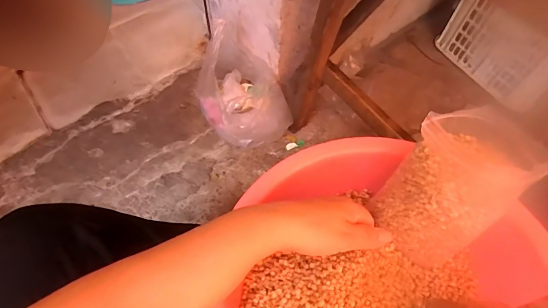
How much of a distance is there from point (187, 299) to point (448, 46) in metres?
1.15

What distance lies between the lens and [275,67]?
856 millimetres

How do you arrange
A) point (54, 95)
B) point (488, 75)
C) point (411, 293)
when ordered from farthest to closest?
point (488, 75) → point (54, 95) → point (411, 293)

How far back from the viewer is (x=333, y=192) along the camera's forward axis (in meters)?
0.41

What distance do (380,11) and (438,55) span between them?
28.4 cm

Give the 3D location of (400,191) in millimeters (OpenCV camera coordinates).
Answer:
(121, 35, 337)

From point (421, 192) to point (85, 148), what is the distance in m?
0.83

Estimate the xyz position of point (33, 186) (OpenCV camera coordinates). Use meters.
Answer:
(-0.582, 0.079, 0.847)

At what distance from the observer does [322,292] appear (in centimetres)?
32.9

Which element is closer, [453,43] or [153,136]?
[153,136]

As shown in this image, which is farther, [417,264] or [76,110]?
[76,110]

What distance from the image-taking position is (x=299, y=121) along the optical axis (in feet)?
3.06

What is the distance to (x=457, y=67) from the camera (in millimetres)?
1129

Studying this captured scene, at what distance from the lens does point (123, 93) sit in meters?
1.00

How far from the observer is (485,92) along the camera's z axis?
1.08 meters

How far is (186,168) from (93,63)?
0.41m

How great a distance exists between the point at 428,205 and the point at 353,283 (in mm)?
101

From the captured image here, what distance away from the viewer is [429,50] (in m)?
1.16

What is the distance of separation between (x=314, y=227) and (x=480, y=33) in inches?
39.85

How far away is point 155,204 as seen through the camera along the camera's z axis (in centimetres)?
85.9

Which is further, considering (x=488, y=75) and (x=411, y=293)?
(x=488, y=75)

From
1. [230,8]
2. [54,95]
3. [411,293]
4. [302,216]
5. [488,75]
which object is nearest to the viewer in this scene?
[302,216]

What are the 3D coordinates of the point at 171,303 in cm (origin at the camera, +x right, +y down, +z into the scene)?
(-7.5, 10.9, 25.6)
